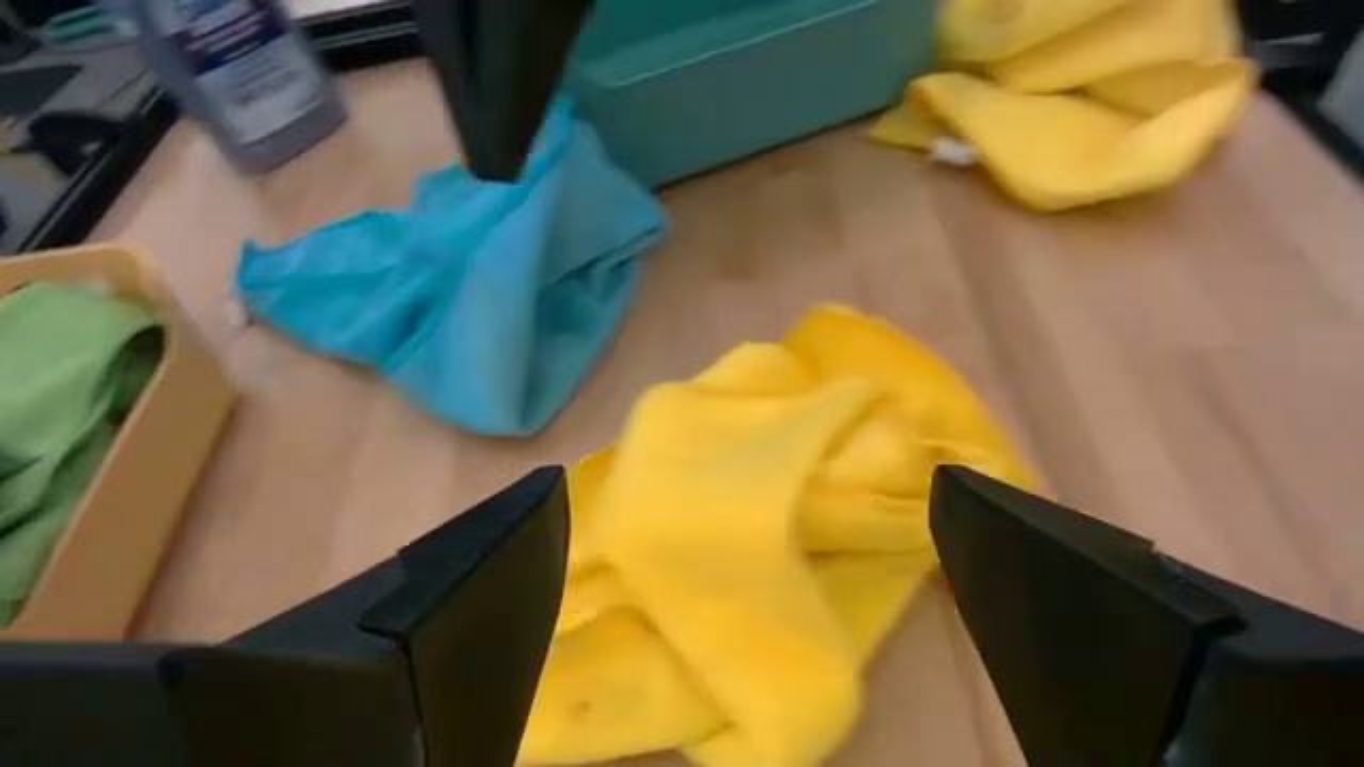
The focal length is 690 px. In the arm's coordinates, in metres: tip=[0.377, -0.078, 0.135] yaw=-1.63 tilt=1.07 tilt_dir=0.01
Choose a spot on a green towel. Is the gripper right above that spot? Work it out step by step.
Green towel: at (77, 337)
Going straight down, the gripper lands at: (778, 721)
Gap right in the picture ≈ -0.283 m
Gap up in the picture ≈ 0.151 m
Picture right, in the arm's axes = (cos(yaw), sin(yaw)) = (cos(-1.63), sin(-1.63)) = (-0.059, -0.998)
Picture up, in the arm's axes = (-sin(yaw), cos(yaw)) = (0.998, -0.059)
Move = gap right · picture right + gap up · picture up = -0.283 · (-0.059, -0.998) + 0.151 · (0.998, -0.059) = (0.167, 0.274) m
New position = tip + move = (0.377, -0.078) + (0.167, 0.274) = (0.544, 0.196) m
Distance to move = √(0.167² + 0.274²) = 0.321 m
Lined up (within 0.02 m)? 0.321 ≥ 0.02, so no
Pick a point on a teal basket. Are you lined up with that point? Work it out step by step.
Teal basket: at (708, 77)
Going straight down, the gripper lands at: (778, 721)
Gap right in the picture ≈ -0.008 m
Gap up in the picture ≈ 0.290 m
Picture right, in the arm's axes = (cos(yaw), sin(yaw)) = (cos(-1.63), sin(-1.63)) = (-0.059, -0.998)
Picture up, in the arm's axes = (-sin(yaw), cos(yaw)) = (0.998, -0.059)
Move = gap right · picture right + gap up · picture up = -0.008 · (-0.059, -0.998) + 0.290 · (0.998, -0.059) = (0.290, -0.009) m
New position = tip + move = (0.377, -0.078) + (0.290, -0.009) = (0.667, -0.087) m
Distance to move = √(0.290² + (-0.009)²) = 0.290 m
Lined up (within 0.02 m)? 0.290 ≥ 0.02, so no
